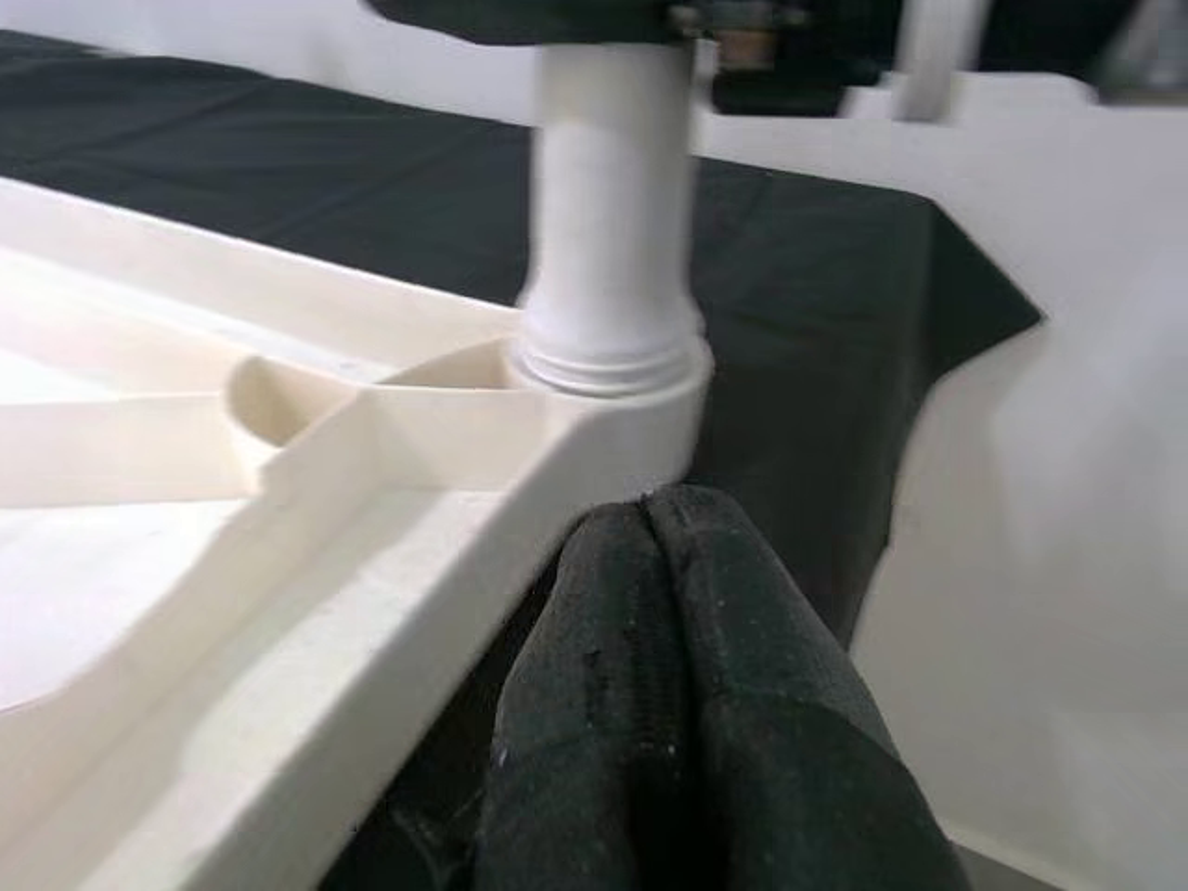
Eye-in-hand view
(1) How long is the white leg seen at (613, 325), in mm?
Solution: around 93mm
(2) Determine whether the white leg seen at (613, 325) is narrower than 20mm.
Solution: no
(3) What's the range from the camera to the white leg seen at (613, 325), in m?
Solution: around 0.226m
